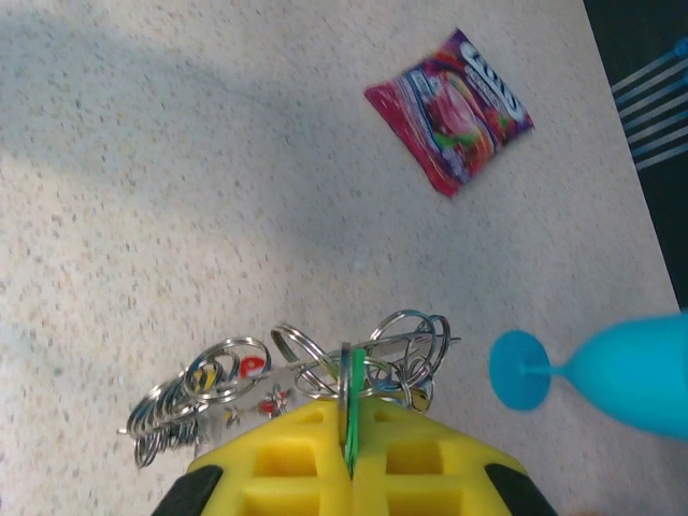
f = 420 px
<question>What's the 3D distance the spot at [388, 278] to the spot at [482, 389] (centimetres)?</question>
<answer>Best guess: 13.1 centimetres.</answer>
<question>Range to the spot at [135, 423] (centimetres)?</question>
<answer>Depth: 26.7 centimetres.</answer>
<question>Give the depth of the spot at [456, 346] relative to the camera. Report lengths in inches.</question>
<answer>14.8 inches from the camera.</answer>
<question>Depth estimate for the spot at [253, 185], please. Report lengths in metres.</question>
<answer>0.335 metres, roughly.</answer>
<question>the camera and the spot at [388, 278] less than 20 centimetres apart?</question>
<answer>No</answer>
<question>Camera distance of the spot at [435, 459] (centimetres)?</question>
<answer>Estimated at 7.1 centimetres.</answer>
